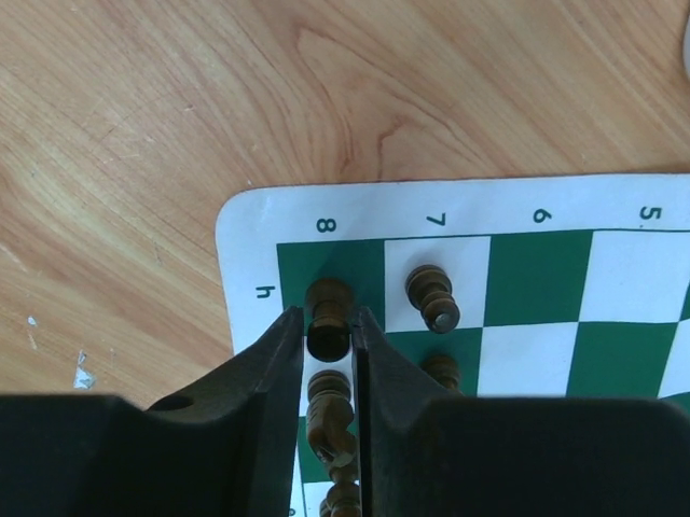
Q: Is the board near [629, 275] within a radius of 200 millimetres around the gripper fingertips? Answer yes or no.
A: Yes.
